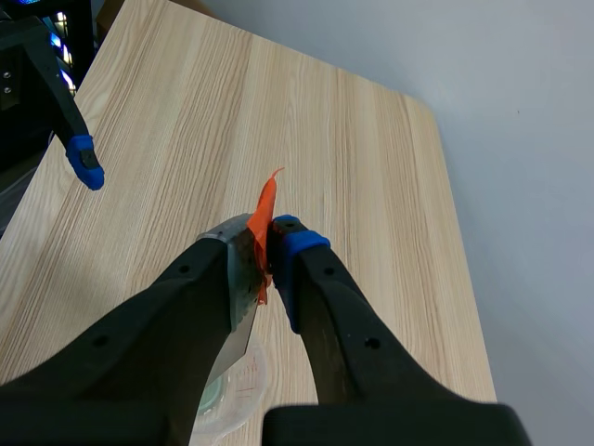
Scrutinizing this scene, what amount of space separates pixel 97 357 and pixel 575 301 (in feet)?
3.294

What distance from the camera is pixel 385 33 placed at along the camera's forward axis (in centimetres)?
71.8

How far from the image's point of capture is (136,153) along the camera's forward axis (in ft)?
1.462

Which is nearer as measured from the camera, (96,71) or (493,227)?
(96,71)

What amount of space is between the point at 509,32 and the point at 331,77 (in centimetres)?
30.6

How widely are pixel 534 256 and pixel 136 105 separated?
843mm

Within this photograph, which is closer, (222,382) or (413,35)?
(222,382)

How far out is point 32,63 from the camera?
0.190m

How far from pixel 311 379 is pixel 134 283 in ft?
0.712

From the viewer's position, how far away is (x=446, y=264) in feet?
1.848

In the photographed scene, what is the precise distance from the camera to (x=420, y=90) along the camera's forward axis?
74.5 centimetres

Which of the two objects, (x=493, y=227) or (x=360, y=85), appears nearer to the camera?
(x=360, y=85)

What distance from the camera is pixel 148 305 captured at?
0.244 ft

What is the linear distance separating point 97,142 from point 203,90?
174 mm

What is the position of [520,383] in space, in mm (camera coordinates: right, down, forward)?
(646, 482, 1062)

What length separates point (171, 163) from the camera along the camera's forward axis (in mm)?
458

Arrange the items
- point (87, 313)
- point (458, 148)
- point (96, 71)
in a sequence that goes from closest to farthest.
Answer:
point (87, 313) → point (96, 71) → point (458, 148)

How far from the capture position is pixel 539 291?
0.848 metres

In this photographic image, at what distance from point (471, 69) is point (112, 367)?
0.764 meters

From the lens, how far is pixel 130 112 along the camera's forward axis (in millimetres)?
468

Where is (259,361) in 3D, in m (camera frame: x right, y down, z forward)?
(-0.044, 0.145, 0.373)

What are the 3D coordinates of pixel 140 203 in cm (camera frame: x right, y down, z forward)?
(-18.7, -1.9, 41.9)

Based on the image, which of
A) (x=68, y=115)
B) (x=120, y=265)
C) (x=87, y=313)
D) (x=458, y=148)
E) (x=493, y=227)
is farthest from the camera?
(x=493, y=227)
